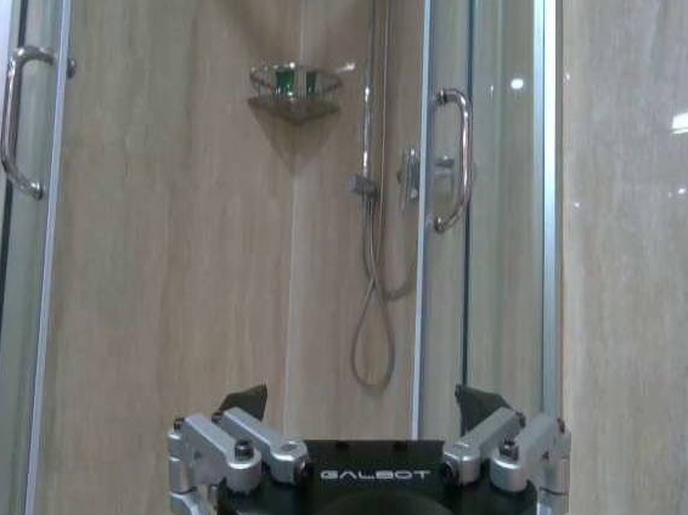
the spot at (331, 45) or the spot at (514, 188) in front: spot at (514, 188)
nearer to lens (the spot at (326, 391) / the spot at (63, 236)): spot at (63, 236)
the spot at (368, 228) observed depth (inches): 47.0
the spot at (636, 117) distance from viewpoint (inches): 30.5
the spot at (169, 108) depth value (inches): 44.6
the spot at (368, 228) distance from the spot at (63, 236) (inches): 30.8
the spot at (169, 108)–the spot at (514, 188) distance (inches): 36.6
